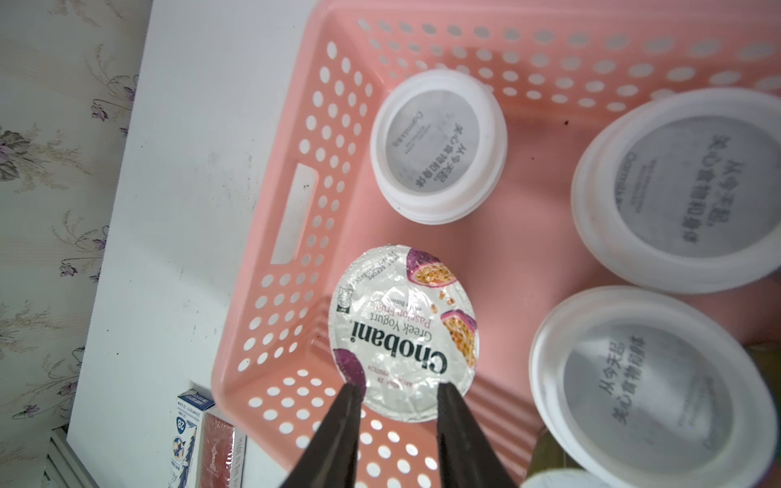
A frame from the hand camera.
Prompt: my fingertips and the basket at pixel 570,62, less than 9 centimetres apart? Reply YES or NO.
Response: NO.

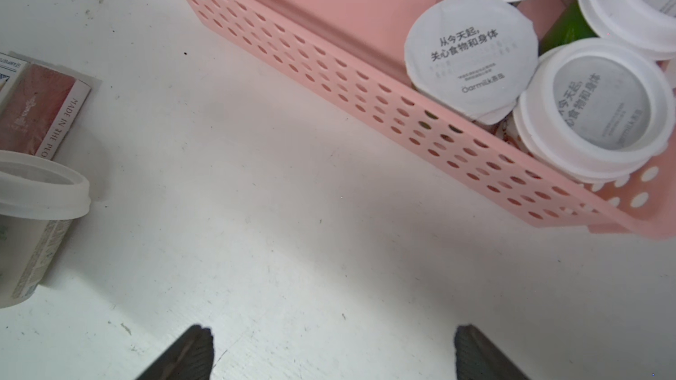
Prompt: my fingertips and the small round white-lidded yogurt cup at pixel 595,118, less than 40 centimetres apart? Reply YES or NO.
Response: YES.

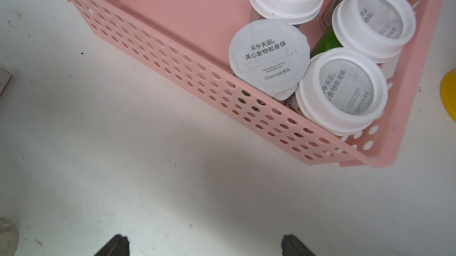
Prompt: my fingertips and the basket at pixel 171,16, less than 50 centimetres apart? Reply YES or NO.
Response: YES.

